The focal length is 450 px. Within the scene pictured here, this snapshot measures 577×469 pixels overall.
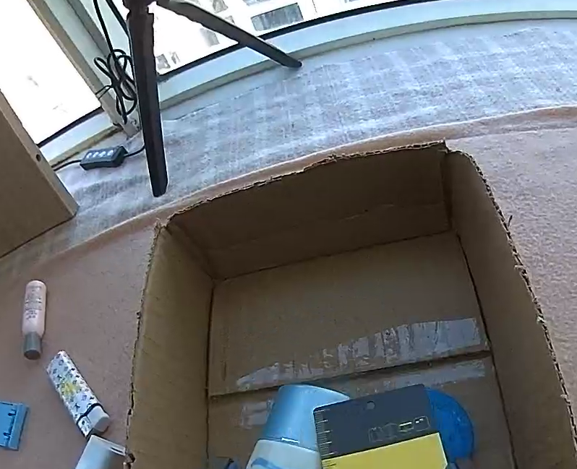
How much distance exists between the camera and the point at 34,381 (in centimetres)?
30.6

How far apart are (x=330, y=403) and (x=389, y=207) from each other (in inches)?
4.53

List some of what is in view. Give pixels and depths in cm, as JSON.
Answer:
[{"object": "patterned lighter", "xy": [77, 394], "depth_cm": 26.7}, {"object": "cardboard box", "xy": [165, 372], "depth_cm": 21.0}, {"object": "small white tube", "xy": [33, 319], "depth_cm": 32.8}, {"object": "tripod", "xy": [144, 61], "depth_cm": 34.6}]

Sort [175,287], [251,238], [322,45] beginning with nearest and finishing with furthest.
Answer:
[175,287] → [251,238] → [322,45]

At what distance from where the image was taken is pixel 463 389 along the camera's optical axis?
0.628 feet

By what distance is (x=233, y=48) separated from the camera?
1.595 feet

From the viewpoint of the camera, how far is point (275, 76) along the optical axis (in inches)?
18.00

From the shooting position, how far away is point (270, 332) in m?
0.25

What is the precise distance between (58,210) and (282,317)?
301mm

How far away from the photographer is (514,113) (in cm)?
30.7

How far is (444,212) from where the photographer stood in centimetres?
24.3

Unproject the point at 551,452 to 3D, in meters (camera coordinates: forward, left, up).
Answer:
(0.126, -0.095, -0.074)

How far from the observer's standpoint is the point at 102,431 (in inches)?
9.89

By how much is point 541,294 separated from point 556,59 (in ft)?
0.90

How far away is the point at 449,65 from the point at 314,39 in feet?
0.49

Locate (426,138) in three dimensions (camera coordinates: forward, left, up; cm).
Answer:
(31.3, -9.7, 7.4)

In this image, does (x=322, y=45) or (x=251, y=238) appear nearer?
(x=251, y=238)

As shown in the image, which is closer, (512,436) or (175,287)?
(512,436)
